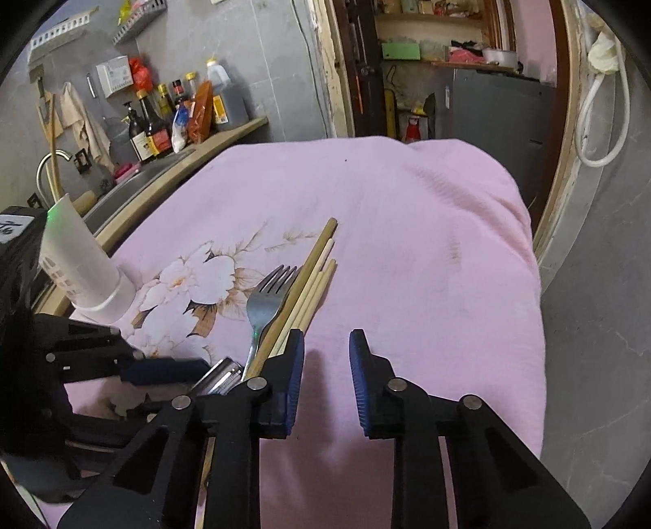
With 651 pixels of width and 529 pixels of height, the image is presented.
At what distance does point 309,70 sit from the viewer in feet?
1.702

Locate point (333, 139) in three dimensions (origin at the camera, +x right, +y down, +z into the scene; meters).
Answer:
(0.017, -0.205, 0.349)

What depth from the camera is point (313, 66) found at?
509 mm

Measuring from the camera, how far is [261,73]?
55.1 centimetres

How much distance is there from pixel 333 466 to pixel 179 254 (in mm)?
238

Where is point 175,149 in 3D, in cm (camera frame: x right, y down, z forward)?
(-45.6, -37.9, 60.8)

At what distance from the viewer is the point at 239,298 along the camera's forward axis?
18.1 centimetres

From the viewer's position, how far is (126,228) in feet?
1.161

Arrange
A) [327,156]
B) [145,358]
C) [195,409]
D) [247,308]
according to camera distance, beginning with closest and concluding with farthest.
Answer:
[195,409], [145,358], [247,308], [327,156]

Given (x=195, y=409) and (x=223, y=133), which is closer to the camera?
(x=195, y=409)

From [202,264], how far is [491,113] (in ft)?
3.510

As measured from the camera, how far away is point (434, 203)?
20.7cm

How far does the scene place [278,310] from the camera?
155mm

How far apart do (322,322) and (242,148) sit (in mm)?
394

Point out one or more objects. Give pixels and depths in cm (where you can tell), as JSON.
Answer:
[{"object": "pink cloth", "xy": [427, 244], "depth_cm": 17.7}, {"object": "white holder", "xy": [81, 269]}]

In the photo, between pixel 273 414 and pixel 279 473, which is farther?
pixel 279 473

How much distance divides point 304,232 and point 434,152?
0.638ft

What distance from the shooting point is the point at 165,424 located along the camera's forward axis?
5.4cm
